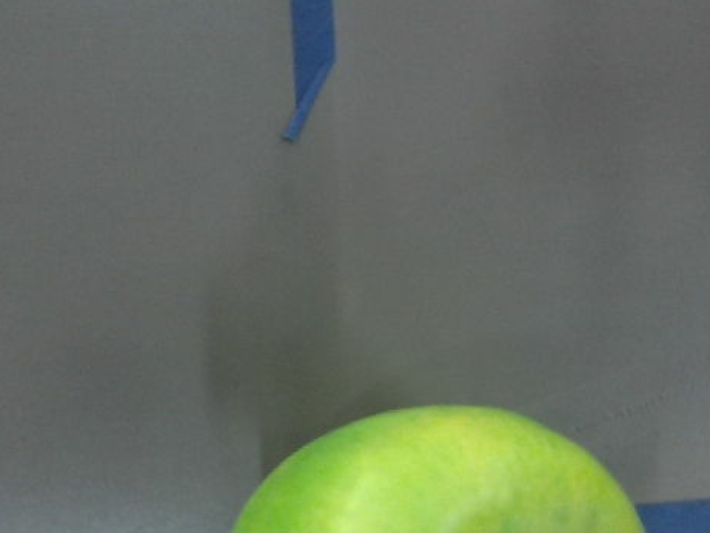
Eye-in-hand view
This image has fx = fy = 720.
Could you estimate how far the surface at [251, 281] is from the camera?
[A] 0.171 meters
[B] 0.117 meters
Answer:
A
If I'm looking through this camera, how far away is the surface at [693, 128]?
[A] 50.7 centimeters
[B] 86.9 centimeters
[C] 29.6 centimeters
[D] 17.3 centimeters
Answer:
D
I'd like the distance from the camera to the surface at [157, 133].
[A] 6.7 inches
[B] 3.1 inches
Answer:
A
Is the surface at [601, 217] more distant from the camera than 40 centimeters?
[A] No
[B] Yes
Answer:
A
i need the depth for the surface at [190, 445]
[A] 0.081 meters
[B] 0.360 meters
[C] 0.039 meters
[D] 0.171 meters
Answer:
D
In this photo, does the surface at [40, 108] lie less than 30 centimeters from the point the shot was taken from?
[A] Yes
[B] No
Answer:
A
